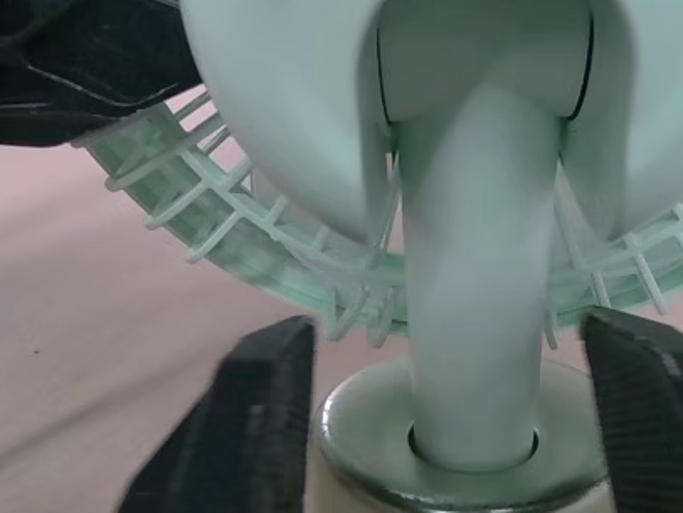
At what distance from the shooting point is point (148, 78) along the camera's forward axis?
8.0 centimetres

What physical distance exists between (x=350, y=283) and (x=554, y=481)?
4.7 cm

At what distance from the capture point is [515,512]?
3.59 inches

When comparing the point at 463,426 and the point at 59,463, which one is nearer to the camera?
the point at 463,426

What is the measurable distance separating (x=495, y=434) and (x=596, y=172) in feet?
0.151

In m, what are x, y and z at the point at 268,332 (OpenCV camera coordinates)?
(-0.010, 0.011, 0.092)

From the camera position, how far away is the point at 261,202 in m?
0.110

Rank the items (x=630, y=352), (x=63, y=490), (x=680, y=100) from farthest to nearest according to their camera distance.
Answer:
(x=63, y=490)
(x=630, y=352)
(x=680, y=100)

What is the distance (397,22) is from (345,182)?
0.65 inches

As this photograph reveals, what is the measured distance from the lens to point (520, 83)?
6.9 centimetres

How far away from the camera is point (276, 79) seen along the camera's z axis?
2.45 inches

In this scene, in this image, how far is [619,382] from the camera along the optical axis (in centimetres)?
8.5

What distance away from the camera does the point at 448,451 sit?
102 millimetres

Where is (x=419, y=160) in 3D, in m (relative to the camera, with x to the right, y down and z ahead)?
(0.009, -0.011, 0.078)

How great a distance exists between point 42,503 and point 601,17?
0.710ft

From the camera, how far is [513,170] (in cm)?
7.5

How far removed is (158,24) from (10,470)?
0.197 m

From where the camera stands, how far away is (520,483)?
97 millimetres

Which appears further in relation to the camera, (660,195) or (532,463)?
(532,463)

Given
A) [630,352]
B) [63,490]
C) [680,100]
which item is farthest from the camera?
[63,490]

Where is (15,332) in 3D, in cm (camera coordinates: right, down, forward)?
(-13.1, 3.1, 27.6)

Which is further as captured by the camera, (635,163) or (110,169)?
(110,169)
